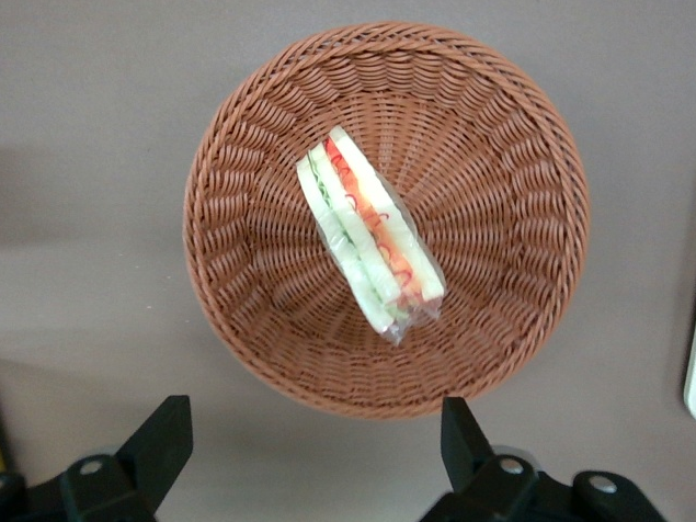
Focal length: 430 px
Q: What's farther from the viewpoint: the basket at (x=524, y=328) or the sandwich at (x=368, y=250)?
[a] the sandwich
[b] the basket
A: [b]
Q: quick check: pixel (x=365, y=173) or pixel (x=179, y=299) closer to cam?
[a] pixel (x=365, y=173)
[b] pixel (x=179, y=299)
A: [a]
Q: Compare the depth of pixel (x=334, y=188) and pixel (x=652, y=121). Which is farther?
[a] pixel (x=652, y=121)
[b] pixel (x=334, y=188)
A: [a]
